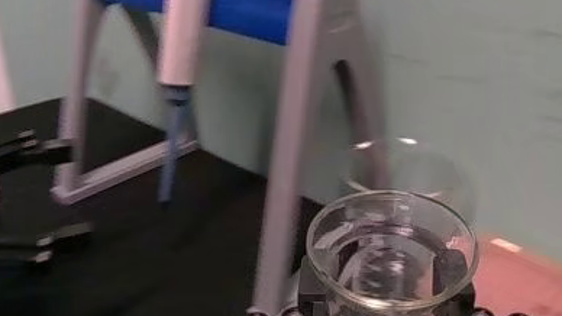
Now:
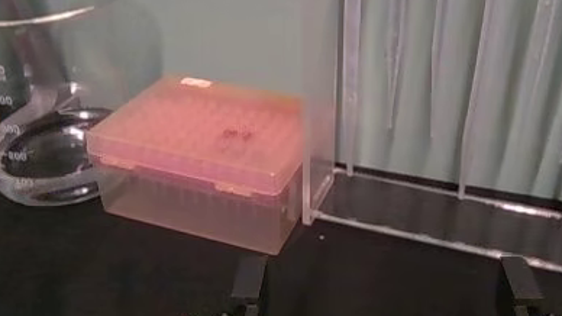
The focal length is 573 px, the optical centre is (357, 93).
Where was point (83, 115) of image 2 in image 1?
hidden
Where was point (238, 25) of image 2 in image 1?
[551, 205]
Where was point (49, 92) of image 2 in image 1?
hidden
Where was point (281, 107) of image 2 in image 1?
out of view
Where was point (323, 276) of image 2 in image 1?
out of view
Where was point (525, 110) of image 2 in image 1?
out of view
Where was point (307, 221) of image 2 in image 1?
out of view
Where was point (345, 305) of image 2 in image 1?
out of view
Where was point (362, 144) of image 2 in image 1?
out of view
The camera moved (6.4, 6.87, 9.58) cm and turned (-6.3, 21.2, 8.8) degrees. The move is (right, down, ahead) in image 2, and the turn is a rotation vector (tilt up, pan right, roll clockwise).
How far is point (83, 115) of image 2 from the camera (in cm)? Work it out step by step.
In image 1: hidden, so can't triangulate
Estimated depth ≈ 32.4 cm
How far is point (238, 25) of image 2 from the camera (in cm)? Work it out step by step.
In image 1: (551, 205)
Lens distortion: small
Without the rotation = (551, 205) rotated by (6.3, -21.2, -8.8) degrees = (341, 123)
Disparity in x = 341 − 238 = 103 px
Pixels from centre = 341 − 357 = -16 px
Depth = (focal length × move right − pixels from centre × move ahead) ÷ disparity = (573 × 6.4 − (-16) × 9.58) ÷ 103 = (3667.2 − (-153.28)) ÷ 103 = 3820.48 ÷ 103 = 37.1 cm
